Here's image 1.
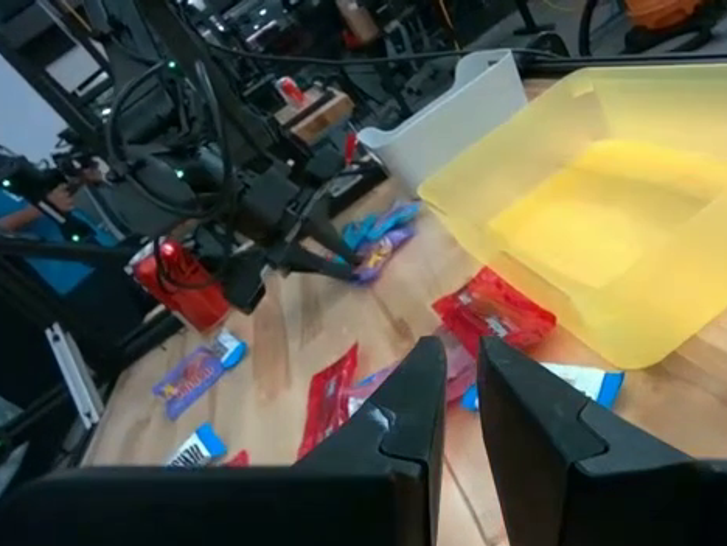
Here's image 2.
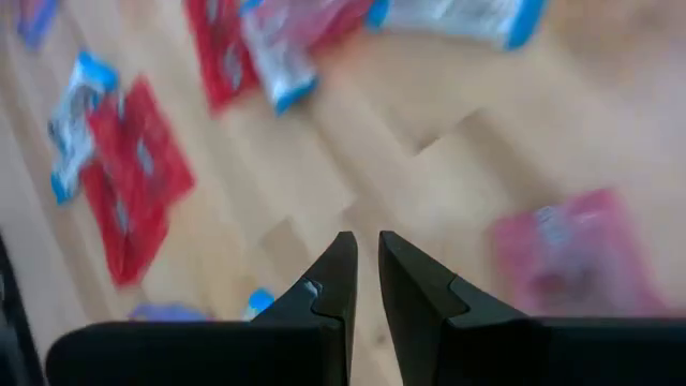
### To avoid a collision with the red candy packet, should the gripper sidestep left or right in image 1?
left

